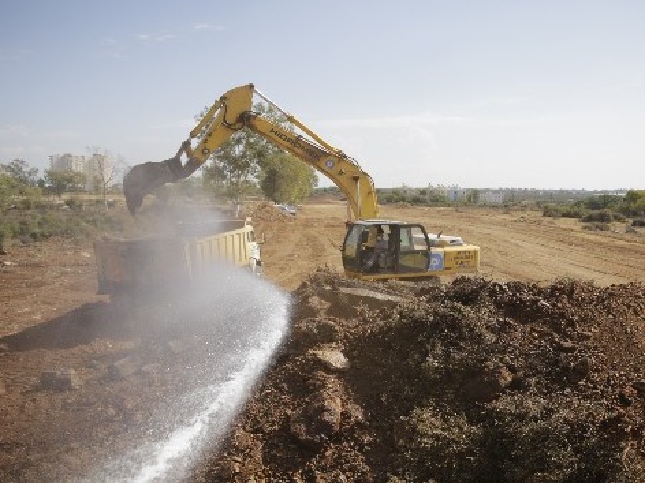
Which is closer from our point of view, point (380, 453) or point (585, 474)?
point (585, 474)

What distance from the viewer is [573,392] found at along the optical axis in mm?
5225

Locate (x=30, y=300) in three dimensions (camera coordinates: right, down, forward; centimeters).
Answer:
(-760, 156, 1368)

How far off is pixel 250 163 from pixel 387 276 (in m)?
18.7

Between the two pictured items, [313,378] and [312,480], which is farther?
[313,378]

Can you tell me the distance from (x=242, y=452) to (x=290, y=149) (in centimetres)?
850

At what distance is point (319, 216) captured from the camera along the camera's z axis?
46532mm

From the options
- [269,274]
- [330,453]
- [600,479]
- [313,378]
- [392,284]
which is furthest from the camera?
[269,274]

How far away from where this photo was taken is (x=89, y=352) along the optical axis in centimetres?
944

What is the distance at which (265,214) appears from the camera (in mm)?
38096

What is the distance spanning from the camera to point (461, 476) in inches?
184

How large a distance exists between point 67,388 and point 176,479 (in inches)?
131

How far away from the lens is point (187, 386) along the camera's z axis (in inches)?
295

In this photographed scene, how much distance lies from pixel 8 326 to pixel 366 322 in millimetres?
8478

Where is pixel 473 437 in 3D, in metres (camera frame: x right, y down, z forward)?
(1.56, 2.02, 4.89)

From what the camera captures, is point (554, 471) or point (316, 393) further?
point (316, 393)

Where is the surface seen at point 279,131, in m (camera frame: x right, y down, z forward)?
(-1.06, -2.77, 12.46)

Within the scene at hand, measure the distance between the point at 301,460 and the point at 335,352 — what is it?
1693 millimetres

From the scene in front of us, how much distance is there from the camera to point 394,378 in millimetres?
6109

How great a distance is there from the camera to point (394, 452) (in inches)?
206

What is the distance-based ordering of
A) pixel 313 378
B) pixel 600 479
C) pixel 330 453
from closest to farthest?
pixel 600 479 → pixel 330 453 → pixel 313 378

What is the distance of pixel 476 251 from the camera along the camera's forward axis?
12001mm

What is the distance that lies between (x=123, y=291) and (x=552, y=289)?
8.27 meters
